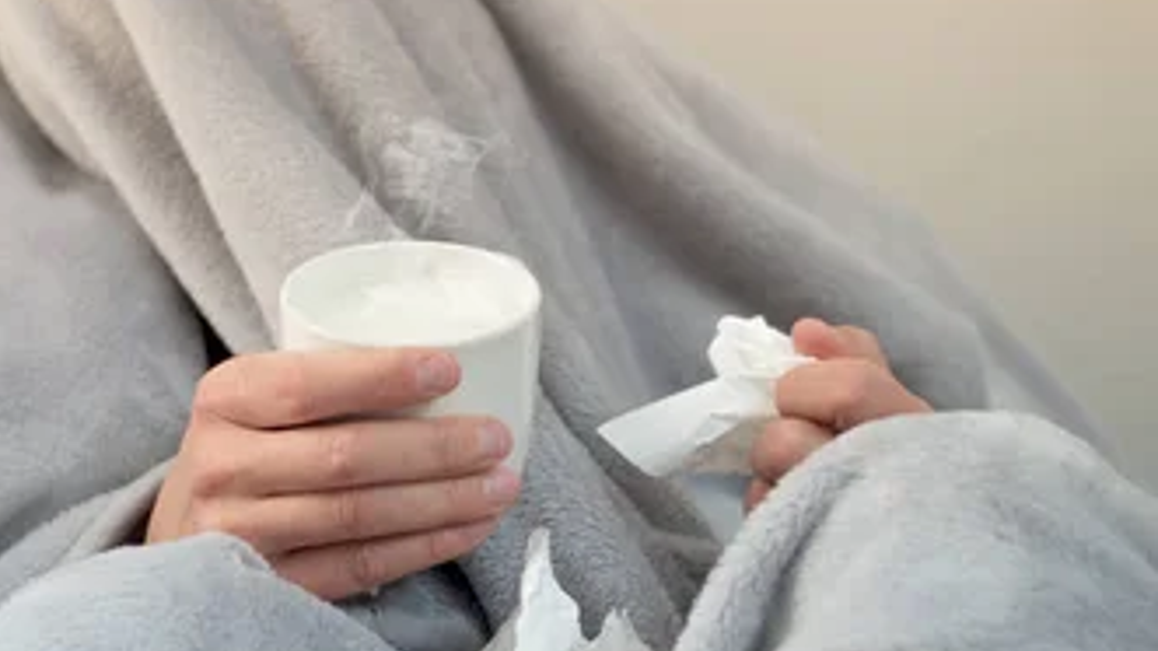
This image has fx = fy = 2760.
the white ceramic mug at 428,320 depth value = 92 cm.
